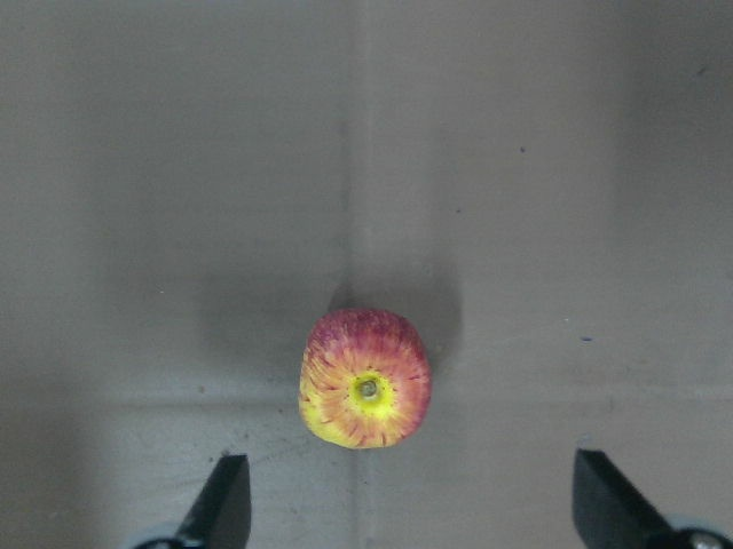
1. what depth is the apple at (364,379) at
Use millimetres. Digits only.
244
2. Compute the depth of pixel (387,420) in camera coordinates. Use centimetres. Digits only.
24.2
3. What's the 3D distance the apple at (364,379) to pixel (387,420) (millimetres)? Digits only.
21
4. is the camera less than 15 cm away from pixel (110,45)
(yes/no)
no
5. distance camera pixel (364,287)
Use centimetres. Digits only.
29.6
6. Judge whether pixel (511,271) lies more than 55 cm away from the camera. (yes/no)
no
